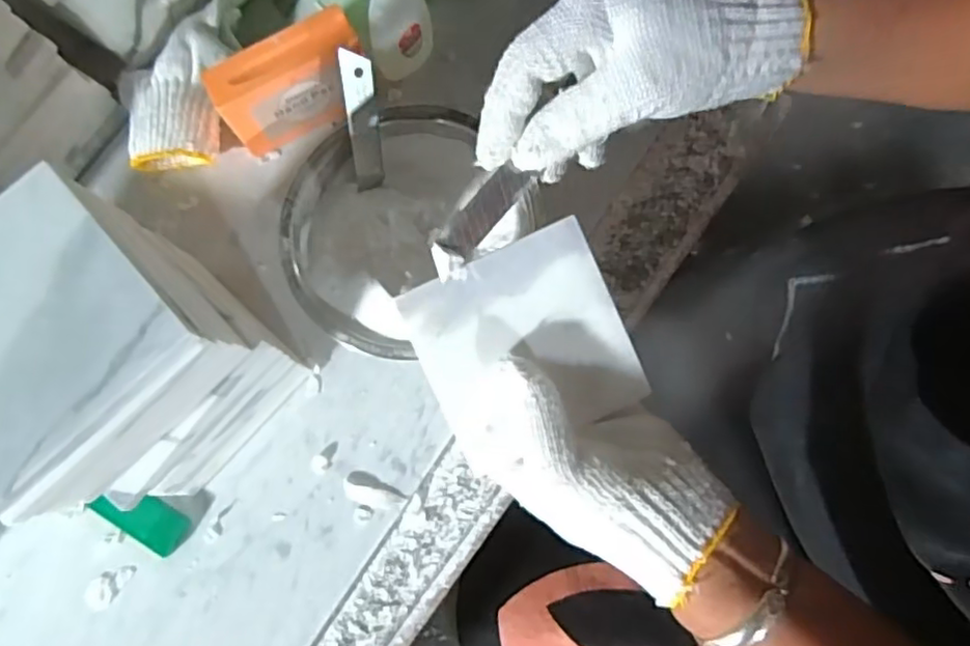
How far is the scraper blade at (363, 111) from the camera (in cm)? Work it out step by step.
Opposite edges: (353, 51), (373, 188)
Physical size ≈ 7.9 cm
Size in pixels = √((373 - 353)² + (188 - 51)²) = 138 px
Focal length ≈ 650 px
Distance = focal length · physical size / size in pixels = 650 · 7.9 / 138 = 37.2 cm
